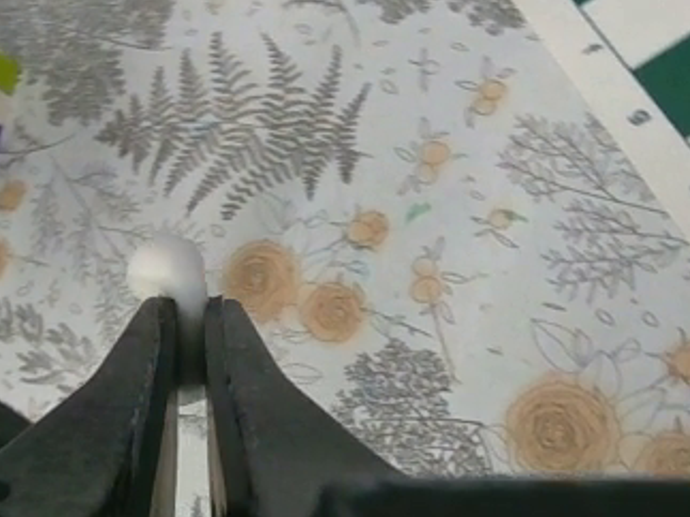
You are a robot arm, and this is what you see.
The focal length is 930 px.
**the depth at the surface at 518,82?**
0.407 metres

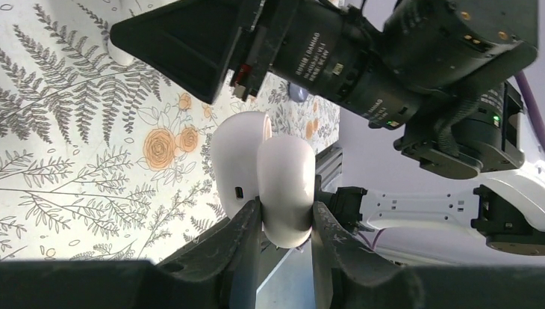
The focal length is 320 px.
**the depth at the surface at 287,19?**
0.189 metres

